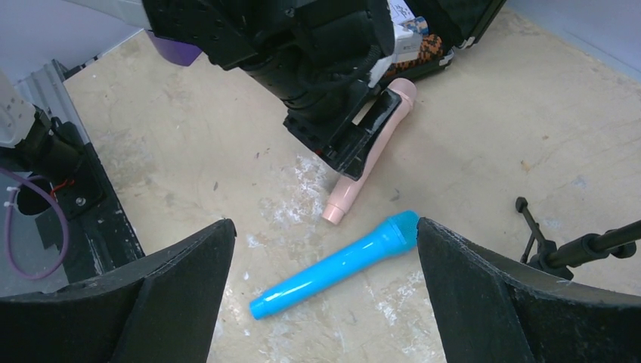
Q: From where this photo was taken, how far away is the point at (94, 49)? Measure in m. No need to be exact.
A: 0.71
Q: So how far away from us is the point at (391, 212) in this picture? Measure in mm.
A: 443
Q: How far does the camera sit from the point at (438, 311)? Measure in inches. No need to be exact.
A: 5
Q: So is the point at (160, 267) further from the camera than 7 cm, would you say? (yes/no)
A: yes
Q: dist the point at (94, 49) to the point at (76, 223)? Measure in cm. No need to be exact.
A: 43
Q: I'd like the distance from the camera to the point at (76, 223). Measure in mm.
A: 515
